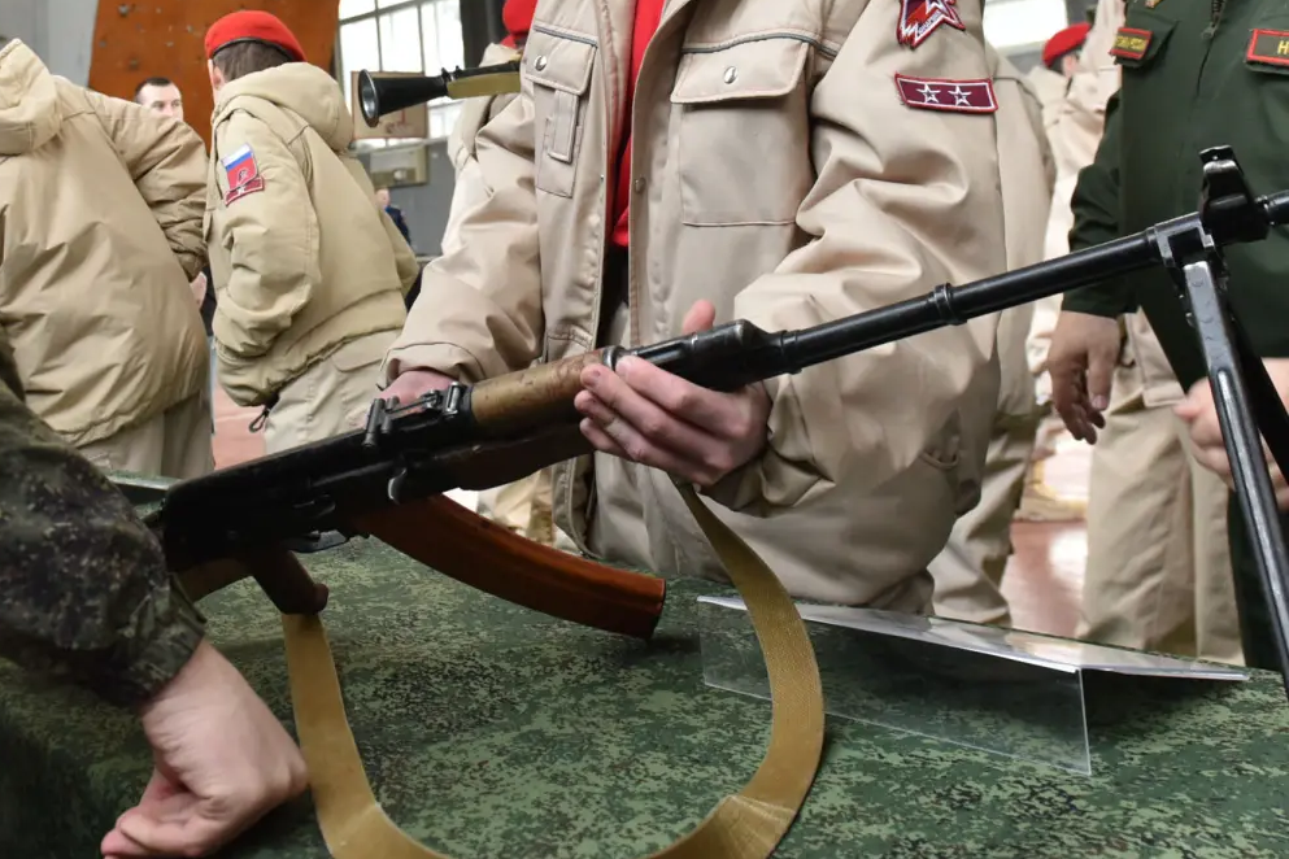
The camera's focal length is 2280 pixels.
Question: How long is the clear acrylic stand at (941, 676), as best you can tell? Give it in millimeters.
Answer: Around 338 mm

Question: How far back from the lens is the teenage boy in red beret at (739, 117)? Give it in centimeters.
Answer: Around 164.6 cm

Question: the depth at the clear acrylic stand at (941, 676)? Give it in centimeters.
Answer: Around 142.5 cm

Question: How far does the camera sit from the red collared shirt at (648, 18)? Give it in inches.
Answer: Around 69.8 in

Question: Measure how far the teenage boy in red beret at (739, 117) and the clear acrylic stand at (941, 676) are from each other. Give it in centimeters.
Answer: Around 42.6 cm

